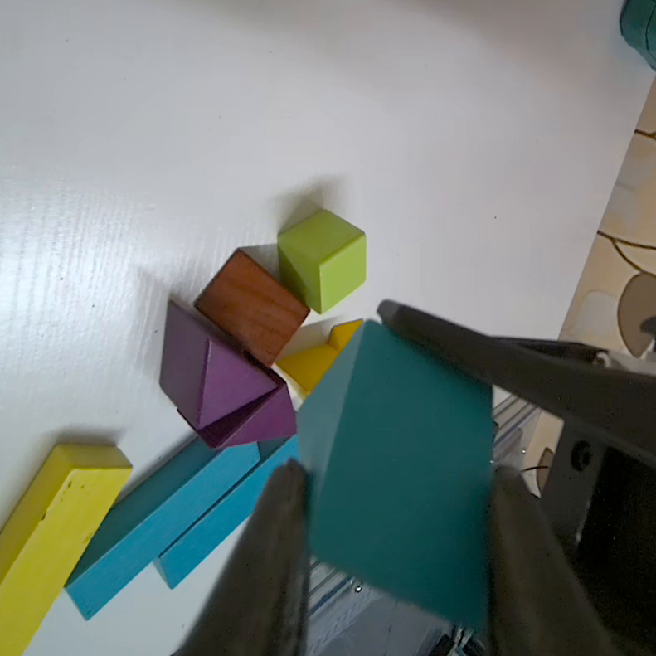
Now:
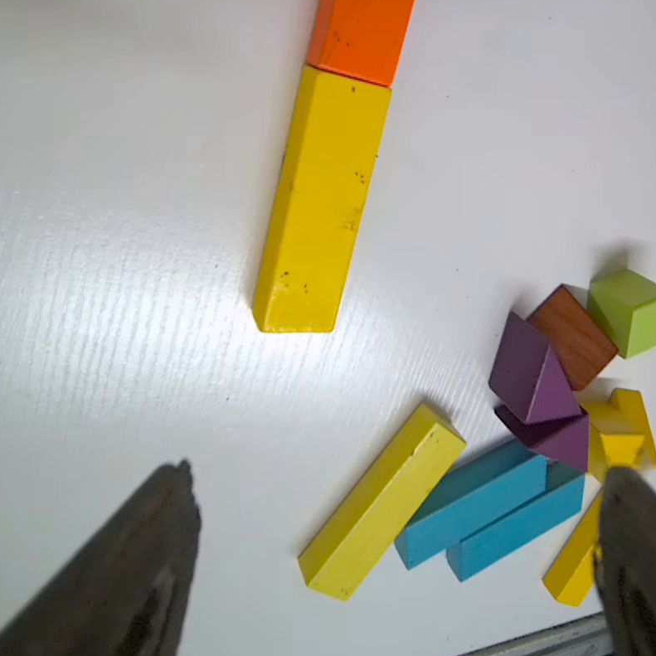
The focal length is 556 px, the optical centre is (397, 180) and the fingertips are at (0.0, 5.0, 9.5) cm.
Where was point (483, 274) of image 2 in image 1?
[112, 271]
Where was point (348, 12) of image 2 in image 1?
out of view
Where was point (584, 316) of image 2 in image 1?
[268, 280]
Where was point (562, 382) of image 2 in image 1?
[242, 367]
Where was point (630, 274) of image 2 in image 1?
[325, 216]
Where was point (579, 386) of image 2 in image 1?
[269, 357]
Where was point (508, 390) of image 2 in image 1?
[181, 390]
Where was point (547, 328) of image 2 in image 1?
[222, 307]
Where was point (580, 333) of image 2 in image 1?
[263, 302]
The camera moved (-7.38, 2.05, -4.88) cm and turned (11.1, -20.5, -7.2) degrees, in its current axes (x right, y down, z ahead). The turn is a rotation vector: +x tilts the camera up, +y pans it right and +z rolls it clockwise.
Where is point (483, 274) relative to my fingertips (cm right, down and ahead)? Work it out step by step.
In image 1: (112, 271)
Lens distortion: small
With the camera's turn undone = (112, 271) rotated by (-11.1, 20.5, 7.2) degrees = (311, 348)
Shift in x = 311 - 483 = -172 px
Pixels from centre = 311 - 397 = -86 px
Depth = (focal length × move right - pixels from centre × move ahead) / shift = (556 × (-7.38) - (-86) × (-4.88)) / (-172) = (-4103.28 - 419.68) / (-172) = -4522.96 / (-172) = 26.3 cm
Right of the camera ≈ 4.1 cm
Down from the camera ≈ 4.2 cm
From the fingertips = (right, down, depth) - fingertips = (4.1, 4.2, 26.3) - (0.0, 5.0, 9.5) = (4.1, -0.8, 16.8) cm
Between the fingers? no
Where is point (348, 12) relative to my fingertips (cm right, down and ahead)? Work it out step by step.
In image 1: out of view, so can't triangulate
Depth by eye ≈ 18.0 cm
Right of the camera ≈ -1.6 cm
Down from the camera ≈ -5.1 cm
From the fingertips = (right, down, depth) - fingertips = (-1.6, -5.1, 18.0) - (0.0, 5.0, 9.5) = (-1.6, -10.1, 8.5) cm
Between the fingers? no
